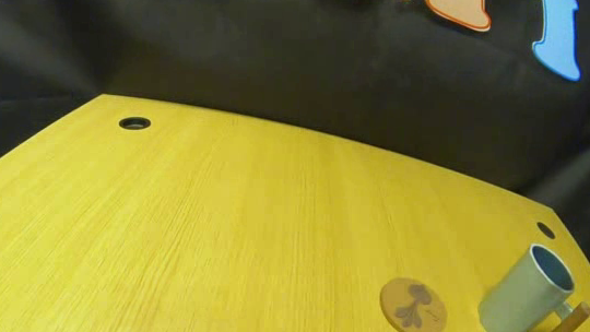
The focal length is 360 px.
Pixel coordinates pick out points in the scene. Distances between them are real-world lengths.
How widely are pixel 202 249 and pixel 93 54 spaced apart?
51.2 cm

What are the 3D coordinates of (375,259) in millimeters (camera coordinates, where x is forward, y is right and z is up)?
(375, 94, -112)

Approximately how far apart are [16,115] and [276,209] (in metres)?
0.57

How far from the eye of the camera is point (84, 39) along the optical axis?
54.3 cm

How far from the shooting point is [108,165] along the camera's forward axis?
40.0 cm

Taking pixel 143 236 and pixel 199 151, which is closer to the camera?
pixel 143 236

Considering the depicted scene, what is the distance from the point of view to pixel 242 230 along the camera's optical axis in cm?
35.3

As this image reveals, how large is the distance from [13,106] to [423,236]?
766mm

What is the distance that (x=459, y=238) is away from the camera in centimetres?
47.3

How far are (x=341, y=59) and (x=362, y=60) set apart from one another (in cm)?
3.8

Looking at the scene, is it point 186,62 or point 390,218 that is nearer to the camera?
point 390,218

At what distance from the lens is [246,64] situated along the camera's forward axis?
61.2 cm

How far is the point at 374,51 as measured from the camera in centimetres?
60.1

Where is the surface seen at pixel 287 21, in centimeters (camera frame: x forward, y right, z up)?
(57.1, 0.5, 28.8)

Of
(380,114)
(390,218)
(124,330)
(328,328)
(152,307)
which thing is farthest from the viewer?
(380,114)

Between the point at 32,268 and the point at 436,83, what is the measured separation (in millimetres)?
705

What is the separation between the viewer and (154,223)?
326 mm

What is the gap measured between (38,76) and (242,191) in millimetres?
490

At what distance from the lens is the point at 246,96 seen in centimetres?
64.5

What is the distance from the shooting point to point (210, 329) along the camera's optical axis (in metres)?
0.23

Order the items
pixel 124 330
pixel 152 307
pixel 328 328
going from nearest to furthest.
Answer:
pixel 124 330 < pixel 152 307 < pixel 328 328

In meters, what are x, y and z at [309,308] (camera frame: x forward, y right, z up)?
(0.284, 0.018, -0.138)

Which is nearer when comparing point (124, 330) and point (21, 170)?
point (124, 330)
